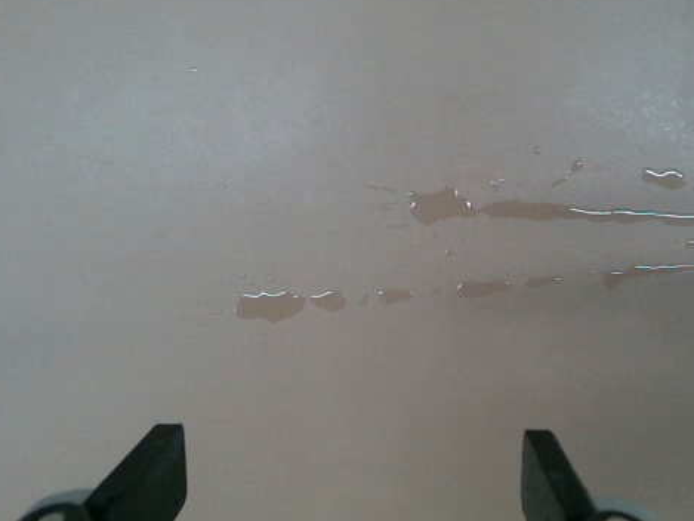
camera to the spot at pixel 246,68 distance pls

23.2 inches

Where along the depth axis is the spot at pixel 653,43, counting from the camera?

21.6 inches

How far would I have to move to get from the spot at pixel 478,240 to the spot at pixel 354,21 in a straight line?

10.1 inches

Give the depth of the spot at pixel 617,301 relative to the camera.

23.6 inches

